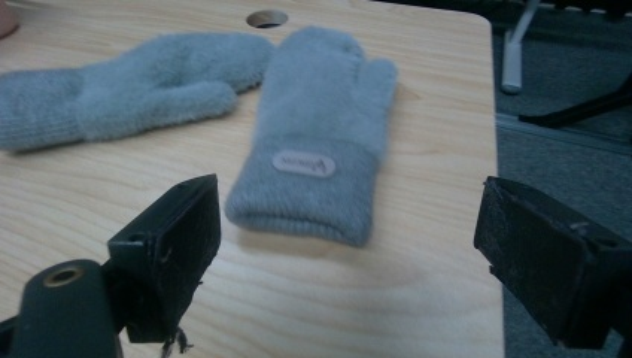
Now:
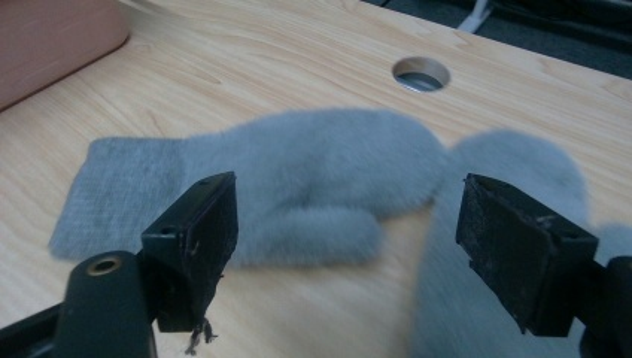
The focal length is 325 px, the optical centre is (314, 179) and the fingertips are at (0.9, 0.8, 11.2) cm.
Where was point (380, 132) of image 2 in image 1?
[228, 39]
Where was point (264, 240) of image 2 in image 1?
[149, 104]
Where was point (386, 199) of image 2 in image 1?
[235, 74]
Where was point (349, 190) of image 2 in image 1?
[208, 72]
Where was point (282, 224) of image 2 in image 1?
[162, 95]
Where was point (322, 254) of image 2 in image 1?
[193, 108]
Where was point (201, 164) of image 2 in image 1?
[96, 75]
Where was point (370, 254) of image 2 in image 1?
[228, 106]
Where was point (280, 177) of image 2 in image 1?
[155, 68]
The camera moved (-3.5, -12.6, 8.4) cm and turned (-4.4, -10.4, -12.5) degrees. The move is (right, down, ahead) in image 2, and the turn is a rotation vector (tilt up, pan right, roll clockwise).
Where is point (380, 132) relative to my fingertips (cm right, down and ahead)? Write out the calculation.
Same point in image 1: (228, 39)
Lens distortion: small
Corrected for the turn = (228, 39) rotated by (4.4, 10.4, 12.5) degrees = (322, 3)
Parallax in y = 3 - 132 = -129 px
Pixels from centre = 3 - 179 = -176 px
Depth = (focal length × move down - pixels from centre × move ahead) / parallax = (325 × (-12.6) - (-176) × 8.4) / (-129) = (-4095 - (-1478.4)) / (-129) = -2616.6 / (-129) = 20.3 cm
Right of the camera = (x - centre x) × depth / focal length = (380 - 314) × 20.3 / 325 = 4.1 cm
Down from the camera = (y - centre y) × depth / focal length = (132 - 179) × 20.3 / 325 = -2.9 cm
Offset = (right, down, depth) - fingertips = (4.1, -2.9, 20.3) - (0.9, 0.8, 11.2) = (3.2, -3.7, 9.1) cm
Between the fingers? no
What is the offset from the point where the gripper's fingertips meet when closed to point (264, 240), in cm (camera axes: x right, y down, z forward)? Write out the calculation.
Same point in image 1: (149, 104)
Lens distortion: small
Corrected for the turn = (149, 104) rotated by (4.4, 10.4, 12.5) degrees = (236, 57)
Parallax in y = 57 - 240 = -183 px
Pixels from centre = 57 - 179 = -122 px
Depth = (focal length × move down - pixels from centre × move ahead) / parallax = (325 × (-12.6) - (-122) × 8.4) / (-183) = (-4095 - (-1024.8)) / (-183) = -3070.2 / (-183) = 16.8 cm
Right of the camera = (x - centre x) × depth / focal length = (264 - 314) × 16.8 / 325 = -2.6 cm
Down from the camera = (y - centre y) × depth / focal length = (240 - 179) × 16.8 / 325 = 3.2 cm
Offset = (right, down, depth) - fingertips = (-2.6, 3.2, 16.8) - (0.9, 0.8, 11.2) = (-3.5, 2.4, 5.6) cm
Between the fingers? no
